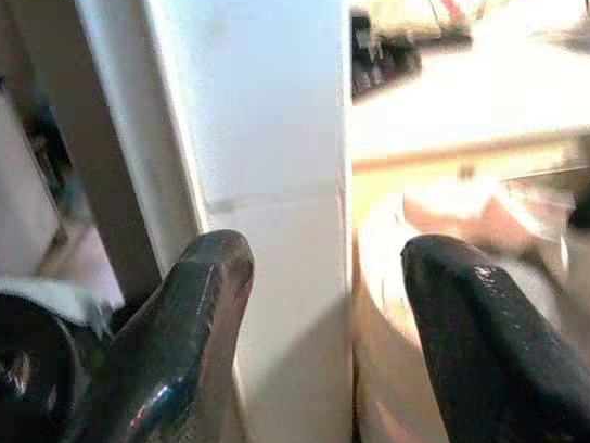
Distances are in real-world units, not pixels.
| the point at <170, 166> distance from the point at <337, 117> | 6 inches |
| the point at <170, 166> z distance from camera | 14 inches |
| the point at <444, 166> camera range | 26 inches |
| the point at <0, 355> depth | 12 inches |
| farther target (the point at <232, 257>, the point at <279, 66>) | the point at <279, 66> |
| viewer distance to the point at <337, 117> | 14 inches |
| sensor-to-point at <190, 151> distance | 13 inches |
